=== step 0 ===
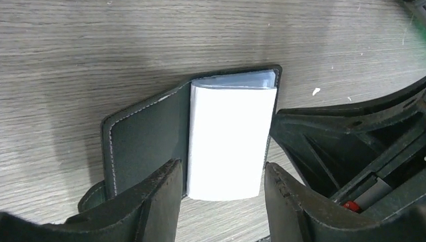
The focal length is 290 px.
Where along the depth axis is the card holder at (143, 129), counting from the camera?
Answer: ~19.2 centimetres
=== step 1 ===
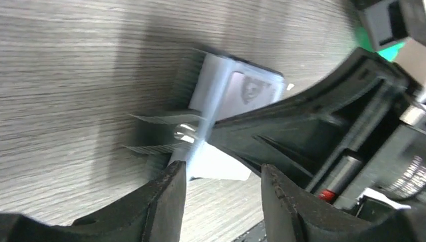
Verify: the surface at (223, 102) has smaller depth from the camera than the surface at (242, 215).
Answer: yes
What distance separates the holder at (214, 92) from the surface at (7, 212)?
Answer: ~13.4 centimetres
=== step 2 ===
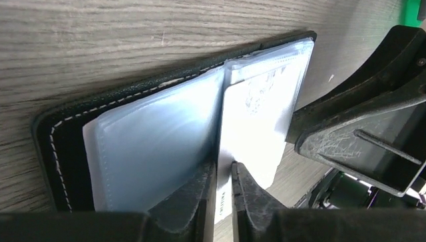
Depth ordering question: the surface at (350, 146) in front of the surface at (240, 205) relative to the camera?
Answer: no
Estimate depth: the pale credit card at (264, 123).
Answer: ~15.3 centimetres
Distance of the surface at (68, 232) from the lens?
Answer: ~3.3 centimetres
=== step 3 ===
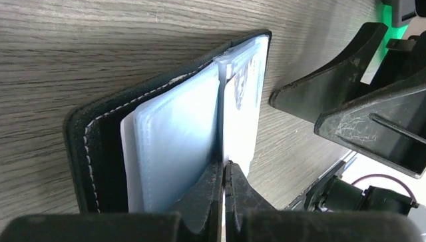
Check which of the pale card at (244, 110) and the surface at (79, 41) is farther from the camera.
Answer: the pale card at (244, 110)
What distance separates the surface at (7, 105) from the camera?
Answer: ~9.2 centimetres
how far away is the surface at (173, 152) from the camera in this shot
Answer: ~11.0 centimetres
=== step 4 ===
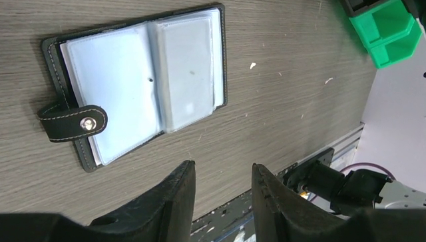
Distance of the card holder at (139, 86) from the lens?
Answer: ~22.6 centimetres
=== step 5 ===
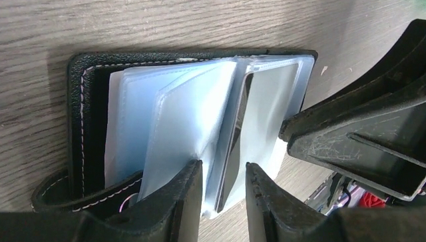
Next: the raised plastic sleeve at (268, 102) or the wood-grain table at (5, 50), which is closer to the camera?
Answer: the wood-grain table
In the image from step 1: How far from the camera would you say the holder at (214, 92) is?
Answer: ~20.3 centimetres
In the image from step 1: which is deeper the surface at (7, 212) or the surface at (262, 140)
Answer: the surface at (262, 140)
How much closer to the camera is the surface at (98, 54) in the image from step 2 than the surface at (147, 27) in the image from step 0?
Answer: 8.7 centimetres
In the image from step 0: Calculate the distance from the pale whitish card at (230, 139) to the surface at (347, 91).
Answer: ~17.0 centimetres
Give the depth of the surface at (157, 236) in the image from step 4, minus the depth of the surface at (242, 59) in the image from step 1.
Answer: -15.8 centimetres
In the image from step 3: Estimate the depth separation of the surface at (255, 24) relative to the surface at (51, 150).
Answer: ~7.1 centimetres
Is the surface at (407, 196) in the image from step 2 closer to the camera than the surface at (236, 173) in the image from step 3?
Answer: no
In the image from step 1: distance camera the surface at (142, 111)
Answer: ~17.7 centimetres
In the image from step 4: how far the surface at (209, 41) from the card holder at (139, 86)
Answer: ~7.6 centimetres
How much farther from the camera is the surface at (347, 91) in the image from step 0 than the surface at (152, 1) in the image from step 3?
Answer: 19.0 centimetres
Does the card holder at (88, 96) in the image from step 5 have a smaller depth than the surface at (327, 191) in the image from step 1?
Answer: yes
